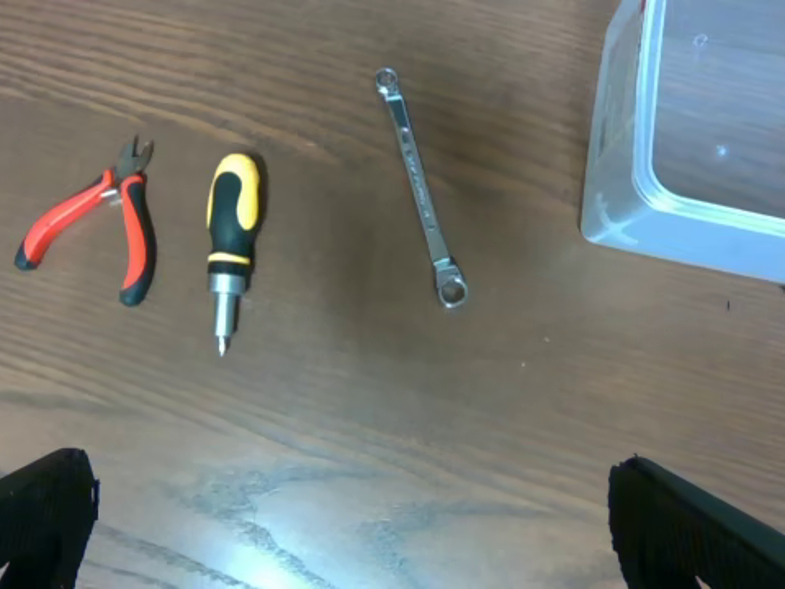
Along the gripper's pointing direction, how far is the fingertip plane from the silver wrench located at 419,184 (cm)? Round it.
About 26 centimeters, forward only.
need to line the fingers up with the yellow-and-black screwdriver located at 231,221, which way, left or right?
Going by the photo, left.
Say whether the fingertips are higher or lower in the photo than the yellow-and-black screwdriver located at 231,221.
The fingertips are lower in the photo.
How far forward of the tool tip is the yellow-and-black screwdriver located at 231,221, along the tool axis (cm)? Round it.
The yellow-and-black screwdriver located at 231,221: 23 centimeters.
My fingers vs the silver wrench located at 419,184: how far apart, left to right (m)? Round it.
Something like 0.04 meters to the right.
